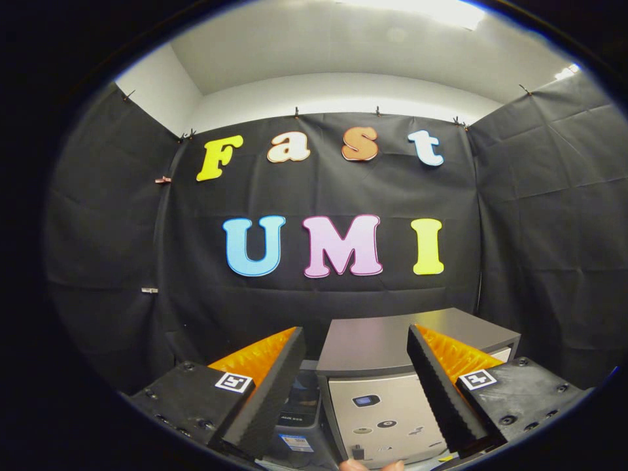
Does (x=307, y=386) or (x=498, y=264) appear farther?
(x=498, y=264)

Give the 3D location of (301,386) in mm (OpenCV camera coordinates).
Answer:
(-69, 513, 488)

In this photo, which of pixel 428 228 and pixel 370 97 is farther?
pixel 370 97

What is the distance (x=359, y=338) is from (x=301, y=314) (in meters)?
0.552

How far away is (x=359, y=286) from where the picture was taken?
912mm

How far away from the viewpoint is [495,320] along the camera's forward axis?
0.679 m

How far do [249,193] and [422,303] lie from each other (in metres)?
1.046

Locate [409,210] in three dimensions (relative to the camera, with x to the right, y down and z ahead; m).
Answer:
(0.453, -0.144, 0.946)

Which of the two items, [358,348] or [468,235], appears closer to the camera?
[358,348]

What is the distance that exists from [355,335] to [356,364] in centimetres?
15.0

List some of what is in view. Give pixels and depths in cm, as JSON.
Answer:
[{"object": "washing machine", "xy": [390, 392], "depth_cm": 24.8}]

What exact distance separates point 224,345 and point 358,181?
1182 millimetres

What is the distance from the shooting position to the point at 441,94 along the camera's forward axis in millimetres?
1051

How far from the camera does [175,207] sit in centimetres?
106.7

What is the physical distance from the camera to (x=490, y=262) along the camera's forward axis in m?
0.783

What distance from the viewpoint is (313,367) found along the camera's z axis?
0.553m

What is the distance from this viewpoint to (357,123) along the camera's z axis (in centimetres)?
105.4

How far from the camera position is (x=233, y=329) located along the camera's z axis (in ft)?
3.035
